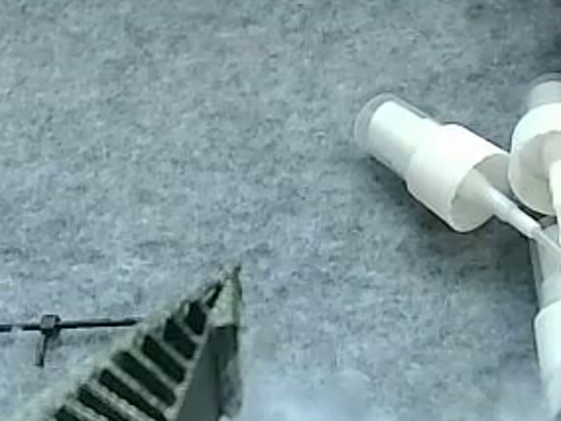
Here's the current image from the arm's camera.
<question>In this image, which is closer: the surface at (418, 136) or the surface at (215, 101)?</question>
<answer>the surface at (418, 136)</answer>
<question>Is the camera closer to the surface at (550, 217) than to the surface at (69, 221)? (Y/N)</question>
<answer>Y</answer>
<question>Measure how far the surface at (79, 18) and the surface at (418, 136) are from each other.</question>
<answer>around 5.4 inches</answer>
